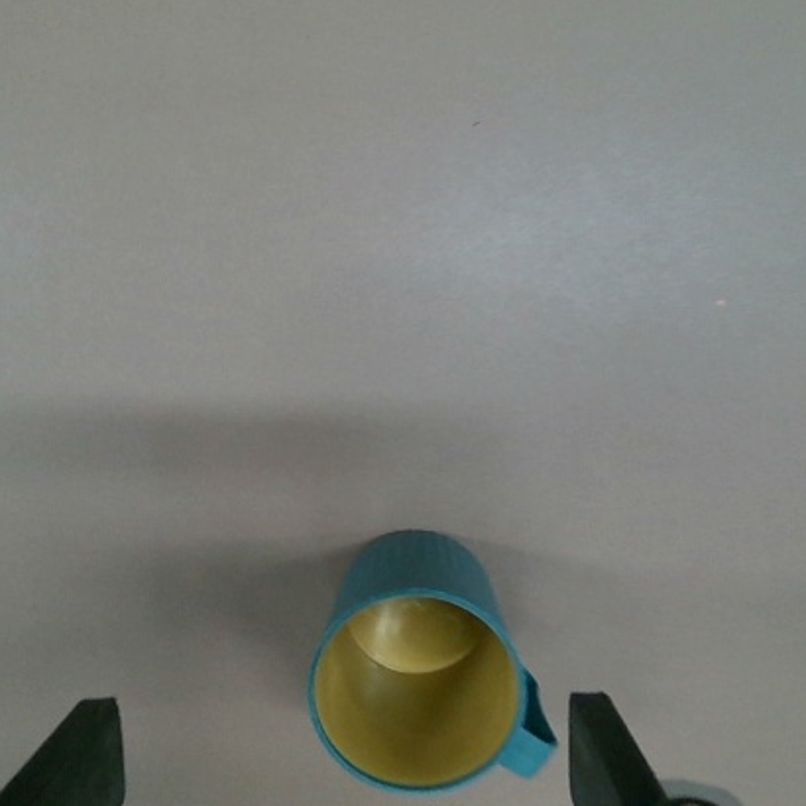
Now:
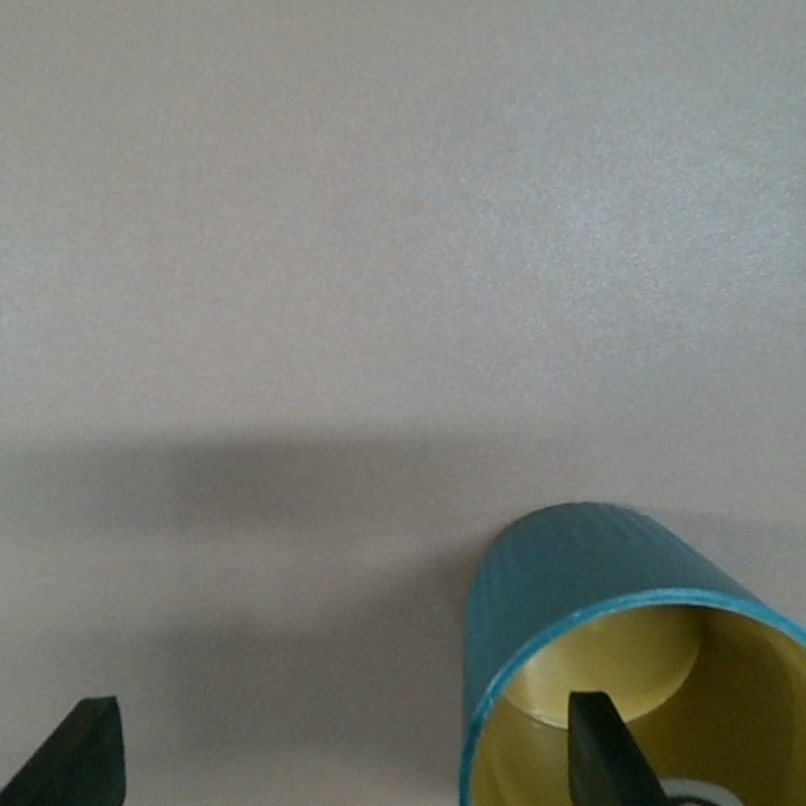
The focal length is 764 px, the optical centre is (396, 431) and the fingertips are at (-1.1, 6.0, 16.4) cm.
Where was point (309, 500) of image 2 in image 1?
[241, 472]
